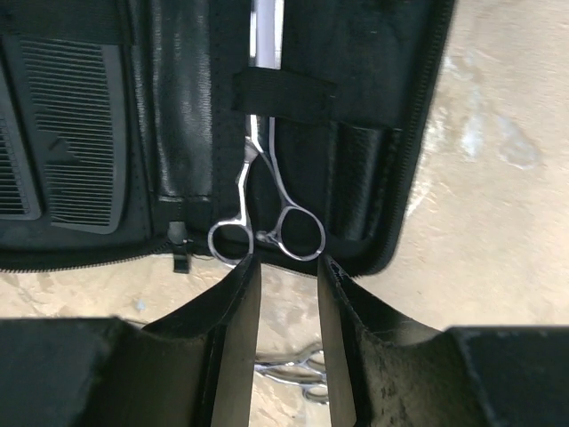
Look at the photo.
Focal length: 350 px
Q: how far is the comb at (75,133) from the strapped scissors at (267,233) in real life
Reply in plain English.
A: The straight-line distance between the strapped scissors at (267,233) and the comb at (75,133) is 3.9 inches.
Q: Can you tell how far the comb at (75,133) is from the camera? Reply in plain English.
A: In this image, the depth of the comb at (75,133) is roughly 6.1 inches.
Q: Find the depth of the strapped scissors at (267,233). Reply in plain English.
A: The picture puts the strapped scissors at (267,233) at a depth of 7.2 inches.
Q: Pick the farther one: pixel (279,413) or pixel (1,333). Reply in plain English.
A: Of pixel (279,413) and pixel (1,333), the one farther from the camera is pixel (279,413).
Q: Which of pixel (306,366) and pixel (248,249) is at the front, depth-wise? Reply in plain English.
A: Between pixel (306,366) and pixel (248,249), the one more in the foreground is pixel (248,249).
